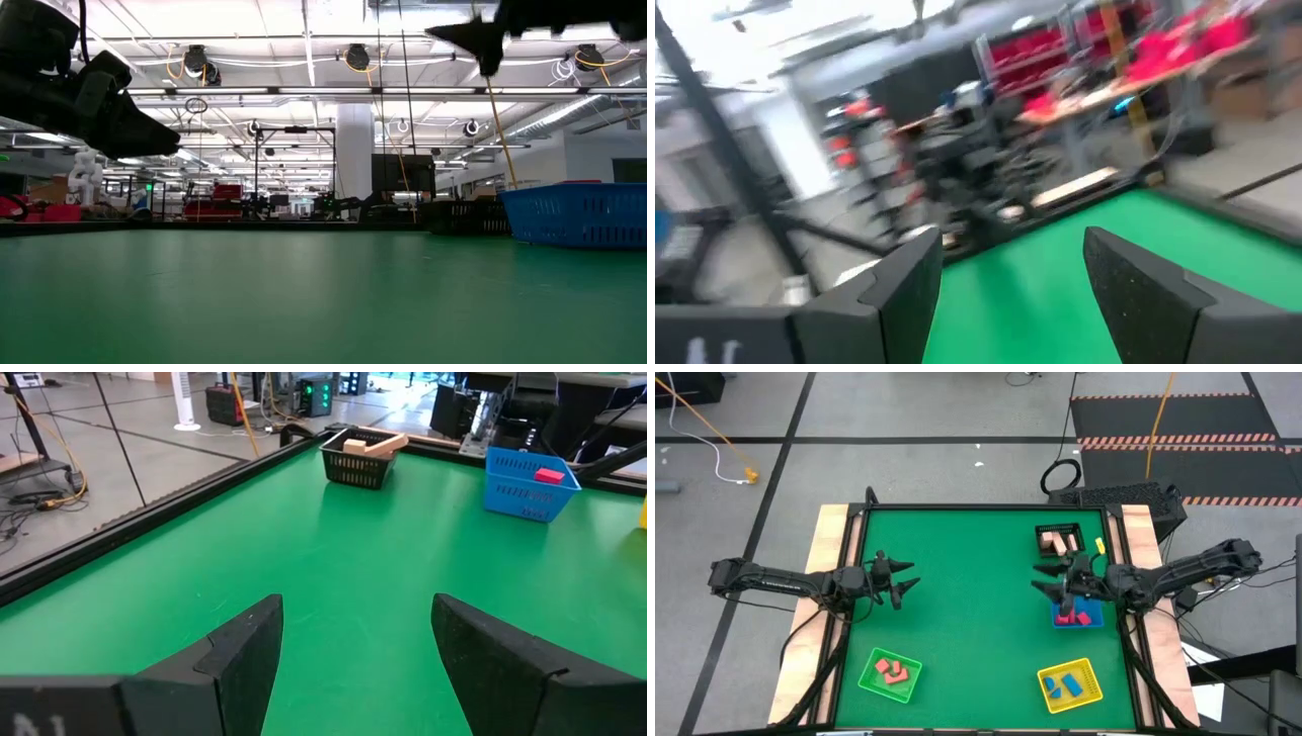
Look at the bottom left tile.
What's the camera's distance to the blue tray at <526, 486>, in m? approx. 0.428 m
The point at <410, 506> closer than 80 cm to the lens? yes
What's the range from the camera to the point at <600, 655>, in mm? approx. 262 mm
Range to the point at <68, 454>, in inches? approx. 107.9 in
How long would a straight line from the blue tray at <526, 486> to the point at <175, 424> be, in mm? approx. 4340 mm
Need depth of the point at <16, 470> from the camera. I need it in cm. approx. 225.8 cm
